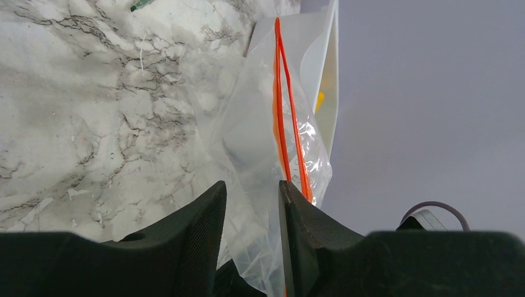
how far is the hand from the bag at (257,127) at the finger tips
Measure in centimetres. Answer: 27
